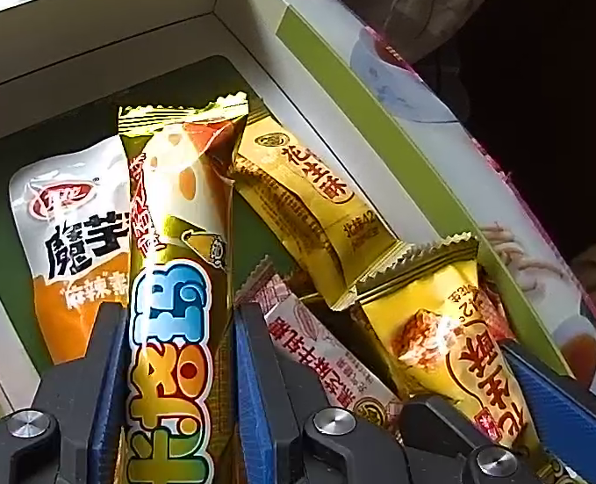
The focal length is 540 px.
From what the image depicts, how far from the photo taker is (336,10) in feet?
0.814

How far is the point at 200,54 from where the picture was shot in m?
0.206

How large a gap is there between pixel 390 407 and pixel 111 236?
3.83 inches

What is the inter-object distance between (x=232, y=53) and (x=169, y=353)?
147 millimetres

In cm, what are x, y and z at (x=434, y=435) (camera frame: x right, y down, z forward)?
(3.4, 4.5, 12.0)

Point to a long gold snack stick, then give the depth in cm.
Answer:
[173,296], 10.9 cm

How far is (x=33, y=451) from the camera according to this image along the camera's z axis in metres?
0.071

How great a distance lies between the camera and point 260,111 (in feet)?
0.664

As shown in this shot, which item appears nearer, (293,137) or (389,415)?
(389,415)

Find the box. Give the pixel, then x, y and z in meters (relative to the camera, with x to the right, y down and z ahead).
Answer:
(55,32), at (-0.084, -0.074, 0.166)

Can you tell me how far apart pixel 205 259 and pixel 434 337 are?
0.196 ft

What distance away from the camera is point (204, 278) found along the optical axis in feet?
0.371

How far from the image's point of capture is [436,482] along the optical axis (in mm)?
79

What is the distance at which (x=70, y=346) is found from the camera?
0.445 feet

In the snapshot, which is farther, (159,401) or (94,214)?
(94,214)

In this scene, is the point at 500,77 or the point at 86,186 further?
the point at 500,77

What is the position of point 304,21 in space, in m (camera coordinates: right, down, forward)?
(0.005, -0.079, 0.184)

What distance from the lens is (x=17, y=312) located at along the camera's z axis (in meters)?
0.143

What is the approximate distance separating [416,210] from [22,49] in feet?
0.493
